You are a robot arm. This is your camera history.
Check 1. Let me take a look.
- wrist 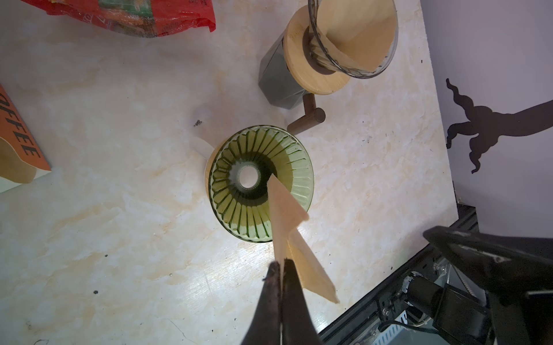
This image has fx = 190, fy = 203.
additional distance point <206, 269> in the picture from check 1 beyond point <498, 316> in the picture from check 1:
15cm
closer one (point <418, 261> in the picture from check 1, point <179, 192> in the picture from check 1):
point <179, 192> in the picture from check 1
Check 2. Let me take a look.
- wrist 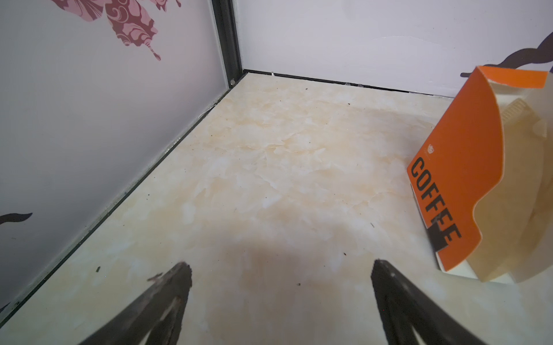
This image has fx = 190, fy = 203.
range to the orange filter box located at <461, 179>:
15cm
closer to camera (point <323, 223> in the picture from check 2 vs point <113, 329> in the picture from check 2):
point <113, 329> in the picture from check 2
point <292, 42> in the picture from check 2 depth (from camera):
41cm
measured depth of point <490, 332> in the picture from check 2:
14cm
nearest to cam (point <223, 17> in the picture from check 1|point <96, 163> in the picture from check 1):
point <96, 163> in the picture from check 1
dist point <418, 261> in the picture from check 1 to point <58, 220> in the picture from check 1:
66cm
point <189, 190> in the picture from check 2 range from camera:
22cm
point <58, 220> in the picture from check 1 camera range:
23cm
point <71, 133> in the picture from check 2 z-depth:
21cm
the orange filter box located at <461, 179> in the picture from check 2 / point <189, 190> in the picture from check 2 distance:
26cm
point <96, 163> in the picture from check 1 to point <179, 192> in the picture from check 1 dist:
10cm
